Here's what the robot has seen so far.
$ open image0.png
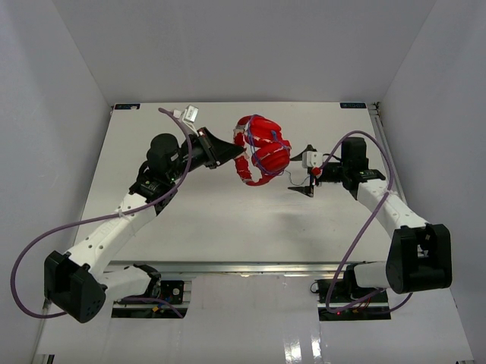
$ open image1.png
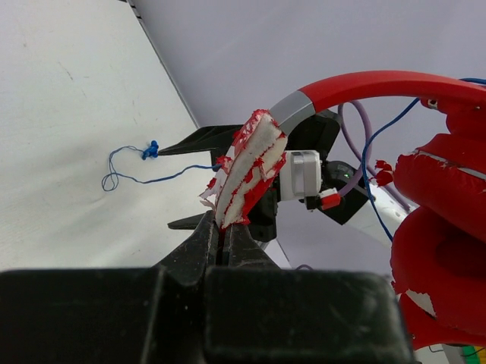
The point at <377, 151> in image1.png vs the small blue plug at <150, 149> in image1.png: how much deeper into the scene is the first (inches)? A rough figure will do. around 4in
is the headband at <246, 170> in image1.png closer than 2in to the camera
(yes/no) no
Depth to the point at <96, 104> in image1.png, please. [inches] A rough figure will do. around 21in
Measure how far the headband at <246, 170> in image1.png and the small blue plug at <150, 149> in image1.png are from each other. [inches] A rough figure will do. around 20in
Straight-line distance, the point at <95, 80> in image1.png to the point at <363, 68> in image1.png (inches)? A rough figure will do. around 21in
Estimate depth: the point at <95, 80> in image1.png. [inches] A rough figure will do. around 21in
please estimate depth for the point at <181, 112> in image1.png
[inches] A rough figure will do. around 29in
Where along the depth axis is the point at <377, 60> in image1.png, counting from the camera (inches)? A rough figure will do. around 24in
